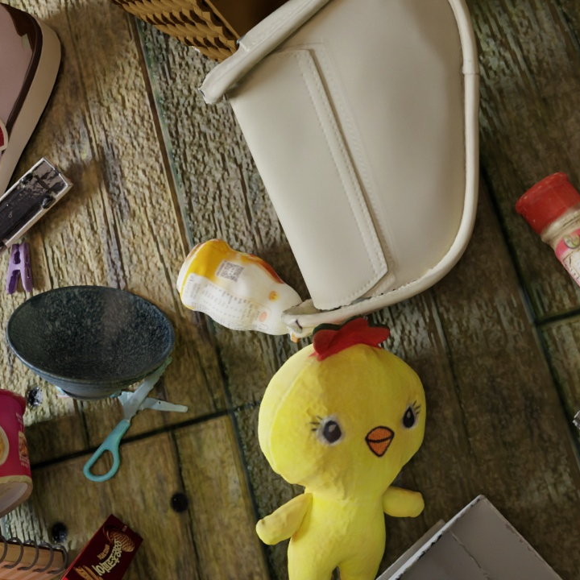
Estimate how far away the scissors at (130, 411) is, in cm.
65.4
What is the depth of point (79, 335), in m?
0.597
